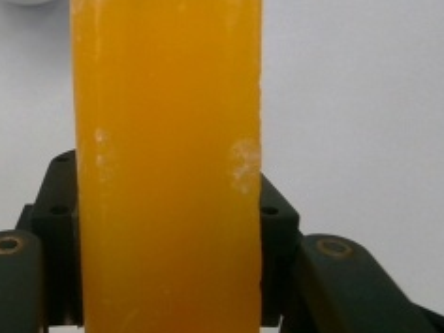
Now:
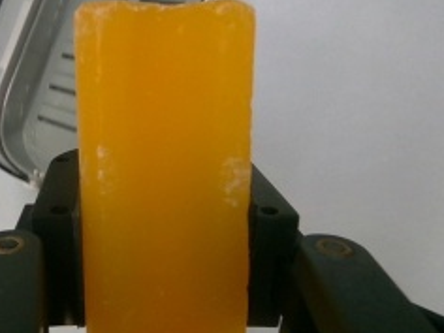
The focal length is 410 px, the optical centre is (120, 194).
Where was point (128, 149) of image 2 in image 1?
moved
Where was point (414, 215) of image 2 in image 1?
[296, 88]
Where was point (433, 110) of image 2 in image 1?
[325, 7]
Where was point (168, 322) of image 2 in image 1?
moved
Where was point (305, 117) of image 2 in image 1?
out of view
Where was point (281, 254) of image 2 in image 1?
on the gripper
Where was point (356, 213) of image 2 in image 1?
hidden
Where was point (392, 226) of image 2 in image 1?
[276, 95]
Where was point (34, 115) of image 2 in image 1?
out of view
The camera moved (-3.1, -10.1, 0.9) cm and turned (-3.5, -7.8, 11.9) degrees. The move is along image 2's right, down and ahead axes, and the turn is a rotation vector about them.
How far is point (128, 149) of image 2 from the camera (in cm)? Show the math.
Same point in image 1: it moved, so can't triangulate
Depth ≈ 7.5 cm
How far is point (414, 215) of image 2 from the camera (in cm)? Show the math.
Same point in image 1: (296, 88)
Lens distortion: small
Without the rotation = (296, 88) rotated by (3.5, 7.8, -11.9) degrees = (339, 9)
Shift in y = 9 - 215 = -206 px
Pixels from centre = 9 - 194 = -185 px
Depth = (focal length * move down - pixels from centre * move ahead) / shift = (410 * (-10.1) - (-185) * 0.9) / (-206) = (-4141 - (-166.5)) / (-206) = -3974.5 / (-206) = 19.3 cm
